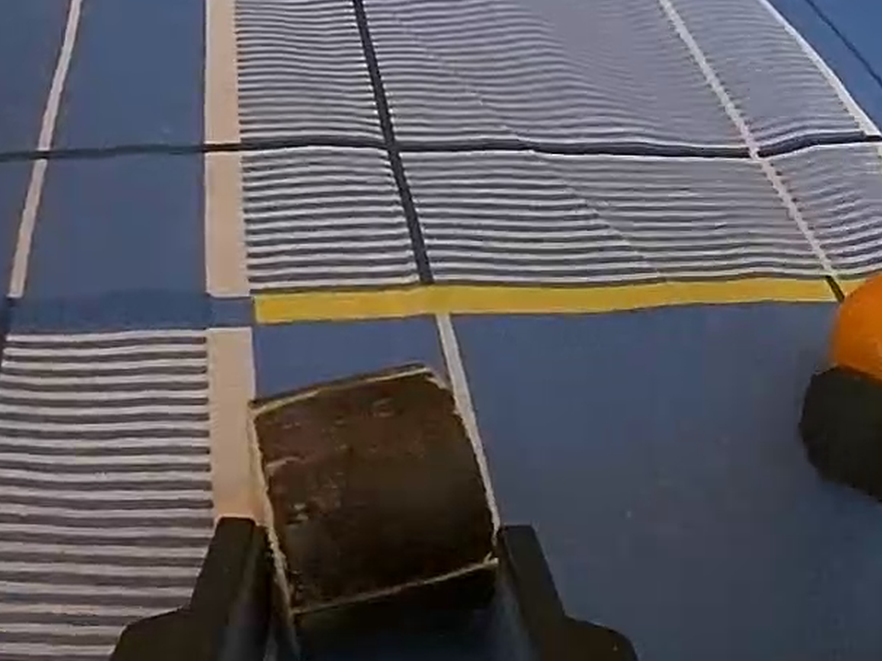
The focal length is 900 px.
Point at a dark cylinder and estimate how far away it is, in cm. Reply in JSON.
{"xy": [372, 496], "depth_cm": 10.4}
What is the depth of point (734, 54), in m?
0.233
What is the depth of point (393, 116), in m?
0.202
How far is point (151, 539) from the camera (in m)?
0.126
